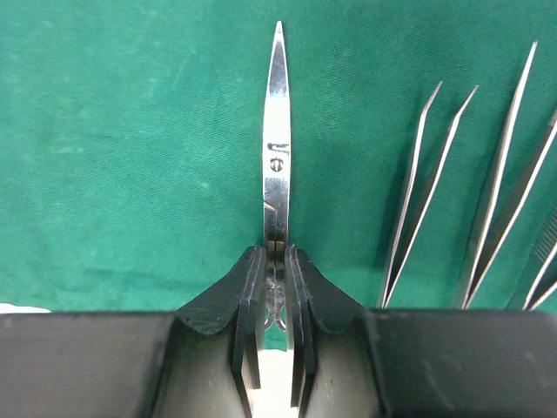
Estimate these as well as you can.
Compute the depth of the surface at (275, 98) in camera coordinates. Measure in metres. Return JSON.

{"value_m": 0.120}

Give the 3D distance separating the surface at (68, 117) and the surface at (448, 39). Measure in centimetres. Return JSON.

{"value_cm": 14.2}

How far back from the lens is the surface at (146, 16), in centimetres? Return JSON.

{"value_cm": 11.4}

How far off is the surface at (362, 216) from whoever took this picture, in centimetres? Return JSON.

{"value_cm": 14.0}

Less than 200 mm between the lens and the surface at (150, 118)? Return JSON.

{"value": true}

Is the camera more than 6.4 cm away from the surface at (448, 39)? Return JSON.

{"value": true}

